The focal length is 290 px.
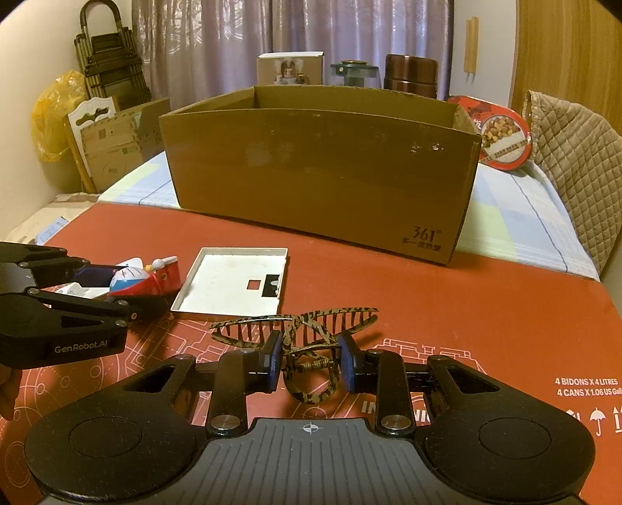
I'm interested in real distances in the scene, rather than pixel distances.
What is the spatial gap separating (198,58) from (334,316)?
1774 mm

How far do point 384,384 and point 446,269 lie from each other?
0.216 meters

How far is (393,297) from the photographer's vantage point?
0.234 metres

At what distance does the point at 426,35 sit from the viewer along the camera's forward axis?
96.2 cm

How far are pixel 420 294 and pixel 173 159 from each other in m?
0.308

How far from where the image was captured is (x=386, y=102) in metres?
0.357

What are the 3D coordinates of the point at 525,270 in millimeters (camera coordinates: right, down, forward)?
(233, 2, 251)

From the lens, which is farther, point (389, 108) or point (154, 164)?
point (154, 164)

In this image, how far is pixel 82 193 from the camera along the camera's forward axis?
1.099 metres

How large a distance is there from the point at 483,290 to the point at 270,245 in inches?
8.37

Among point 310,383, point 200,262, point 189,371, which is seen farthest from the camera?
point 200,262

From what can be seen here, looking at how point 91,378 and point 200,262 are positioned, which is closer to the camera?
point 91,378

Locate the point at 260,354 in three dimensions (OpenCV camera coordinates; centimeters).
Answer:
(-1.7, 3.0, 10.0)

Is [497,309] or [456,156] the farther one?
[497,309]

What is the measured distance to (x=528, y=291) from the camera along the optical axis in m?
0.229

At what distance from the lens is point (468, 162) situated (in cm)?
18.9

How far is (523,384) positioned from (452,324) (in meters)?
0.078

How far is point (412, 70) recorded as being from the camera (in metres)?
0.434

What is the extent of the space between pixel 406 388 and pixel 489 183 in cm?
47.6

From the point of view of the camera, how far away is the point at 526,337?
0.190 meters

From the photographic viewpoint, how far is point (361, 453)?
0.048 meters

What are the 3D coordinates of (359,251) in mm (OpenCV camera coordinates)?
(48, -17, 280)

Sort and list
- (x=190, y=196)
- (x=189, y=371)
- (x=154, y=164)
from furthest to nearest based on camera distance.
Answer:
1. (x=154, y=164)
2. (x=190, y=196)
3. (x=189, y=371)
